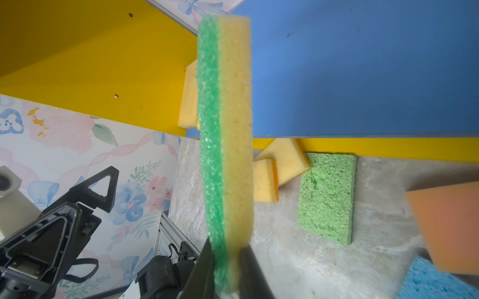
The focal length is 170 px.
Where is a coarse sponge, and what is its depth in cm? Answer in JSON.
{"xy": [223, 69], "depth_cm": 6.3}
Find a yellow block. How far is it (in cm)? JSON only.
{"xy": [265, 178], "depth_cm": 29.2}
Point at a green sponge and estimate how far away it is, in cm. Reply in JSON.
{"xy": [326, 190], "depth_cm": 24.6}
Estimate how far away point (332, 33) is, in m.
0.151
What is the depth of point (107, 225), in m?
0.598
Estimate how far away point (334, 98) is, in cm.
14.2
